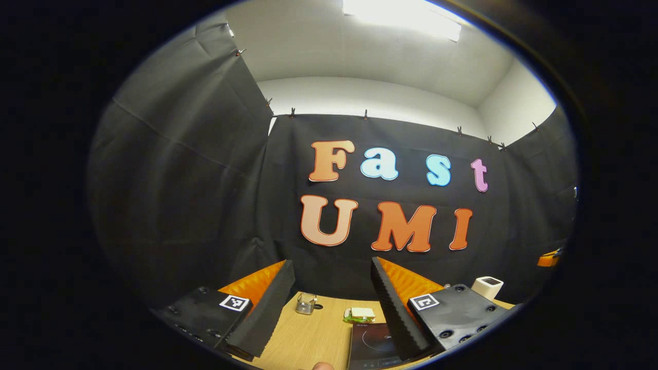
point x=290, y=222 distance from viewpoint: 888 mm.
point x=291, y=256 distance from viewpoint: 830 mm.
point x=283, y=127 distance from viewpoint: 1121 mm.
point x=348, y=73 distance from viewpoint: 2319 mm.
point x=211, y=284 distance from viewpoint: 392 mm.
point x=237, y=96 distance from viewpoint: 633 mm.
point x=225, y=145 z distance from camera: 606 mm.
